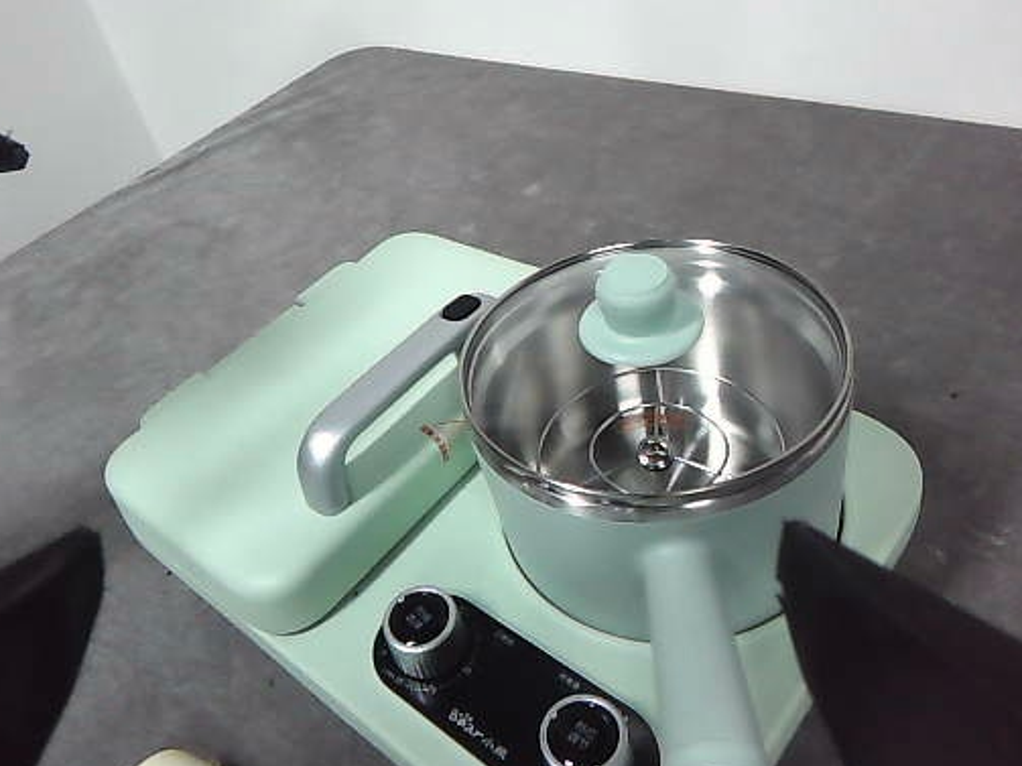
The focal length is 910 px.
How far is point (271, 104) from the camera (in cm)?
104.4
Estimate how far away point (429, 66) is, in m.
1.022
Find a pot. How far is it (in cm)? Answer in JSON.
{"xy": [655, 389], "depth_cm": 38.9}
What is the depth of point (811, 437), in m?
0.327
